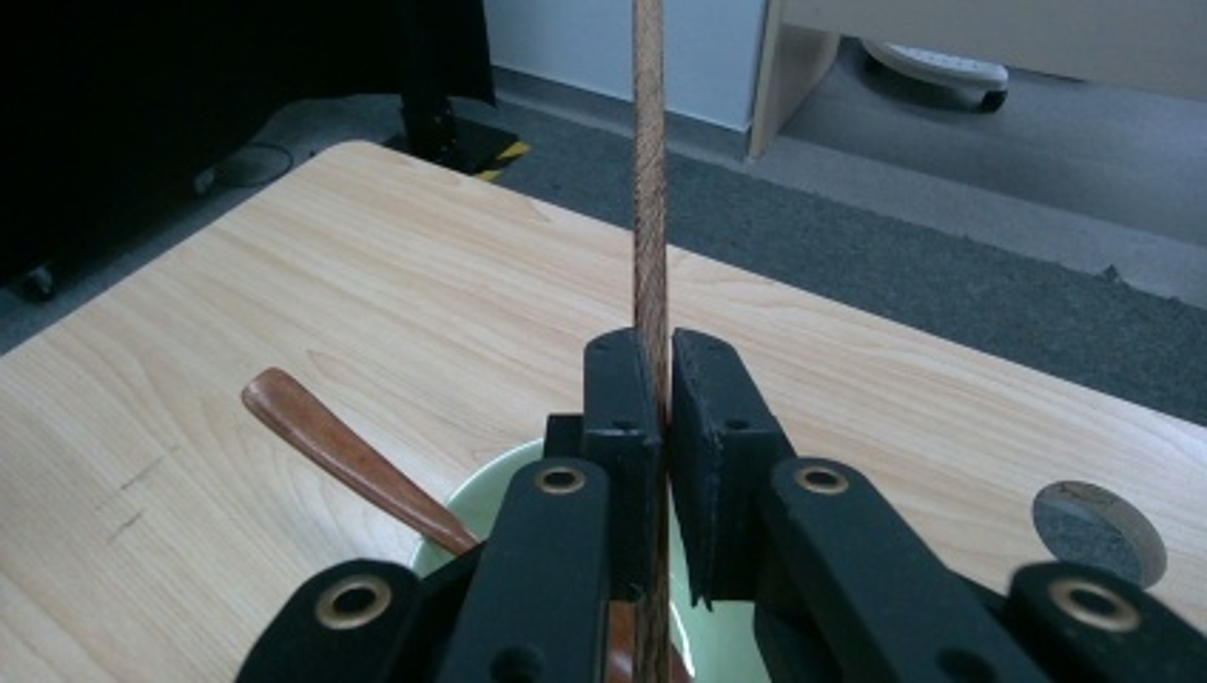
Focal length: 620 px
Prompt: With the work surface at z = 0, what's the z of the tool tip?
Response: 17.6 centimeters.

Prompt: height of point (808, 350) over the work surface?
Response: 0.0 centimeters.

